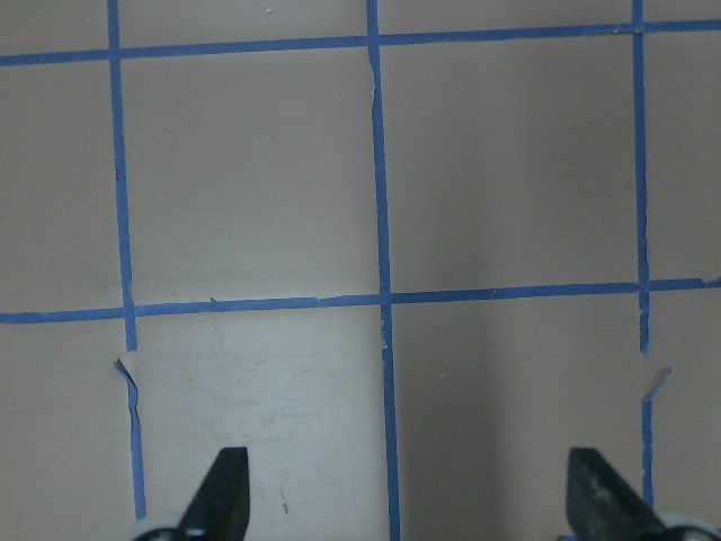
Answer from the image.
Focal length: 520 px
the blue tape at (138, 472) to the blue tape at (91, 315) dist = 6.2 inches
